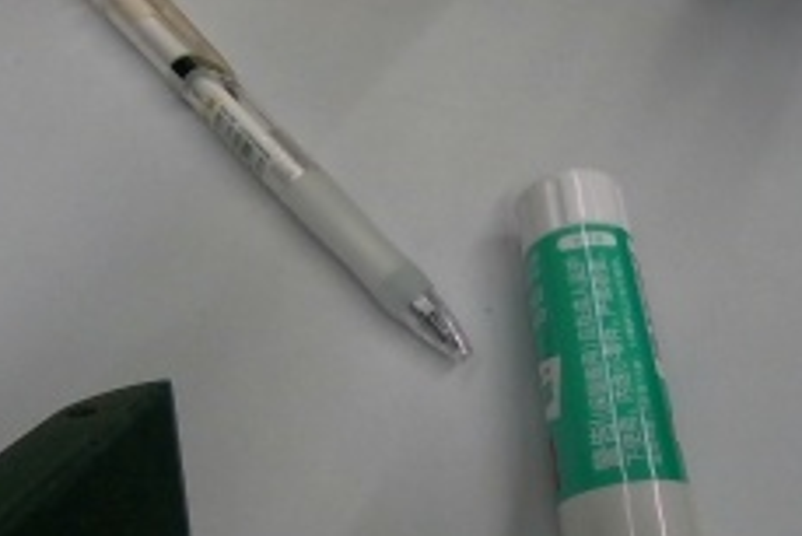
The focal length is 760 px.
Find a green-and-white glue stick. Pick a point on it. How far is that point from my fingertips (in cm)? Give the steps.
Where the fingertips would meet: at (551, 408), depth ~ 11.4 cm
Green-and-white glue stick: at (611, 411), depth ~ 14.2 cm
Forward = object depth - fingertip depth = 14.2 - 11.4 = 2.8 cm
Right of the fingertips ~ 1.4 cm
Down from the fingertips ~ 0.3 cm
Distance = sqrt(forward**2 + right**2 + down**2) = sqrt(2.8**2 + 1.4**2 + 0.3**2) = 3.1 cm
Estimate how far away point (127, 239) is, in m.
0.164
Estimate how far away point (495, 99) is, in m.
0.206
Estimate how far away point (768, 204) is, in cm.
21.0
